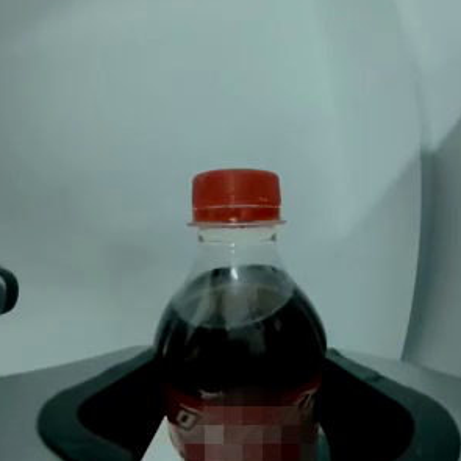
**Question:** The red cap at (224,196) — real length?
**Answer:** 27 mm

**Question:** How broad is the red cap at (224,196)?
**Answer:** 16 mm

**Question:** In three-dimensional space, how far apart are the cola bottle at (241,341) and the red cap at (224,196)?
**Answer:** 40 mm

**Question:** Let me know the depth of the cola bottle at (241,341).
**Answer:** 59 mm

